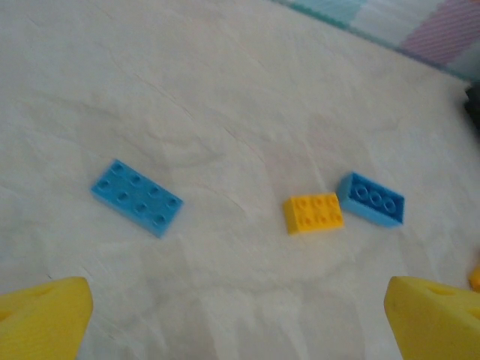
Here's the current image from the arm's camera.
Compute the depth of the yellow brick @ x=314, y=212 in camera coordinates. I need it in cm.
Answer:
approximately 26.1 centimeters
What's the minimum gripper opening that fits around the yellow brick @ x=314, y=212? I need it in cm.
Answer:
approximately 3.3 centimeters
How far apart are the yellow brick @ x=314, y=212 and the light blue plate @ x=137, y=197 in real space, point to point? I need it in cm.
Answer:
approximately 15.0 centimeters
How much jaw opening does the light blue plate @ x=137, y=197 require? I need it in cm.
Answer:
approximately 3.2 centimeters
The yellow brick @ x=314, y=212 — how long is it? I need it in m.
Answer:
approximately 0.050 meters
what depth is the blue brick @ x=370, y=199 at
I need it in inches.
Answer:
approximately 11.1 inches
